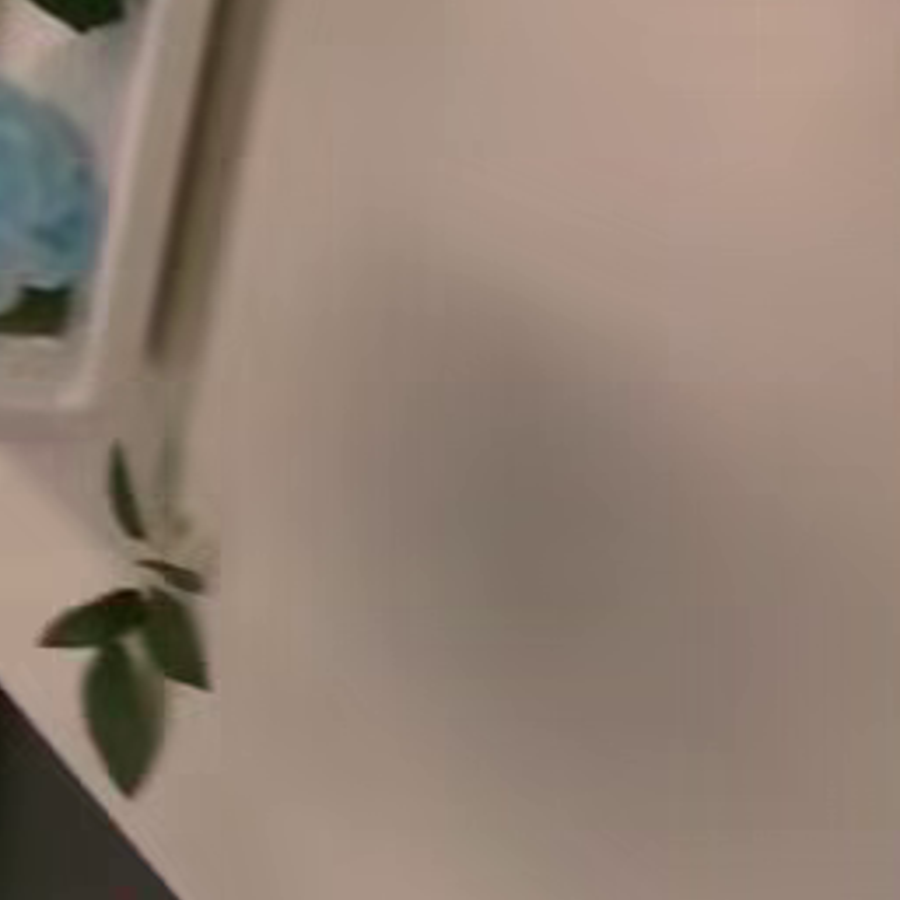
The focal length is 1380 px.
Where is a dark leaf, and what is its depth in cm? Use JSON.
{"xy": [173, 635], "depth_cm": 60.3}
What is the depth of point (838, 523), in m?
0.356
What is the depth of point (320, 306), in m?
0.534
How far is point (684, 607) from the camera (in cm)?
39.3
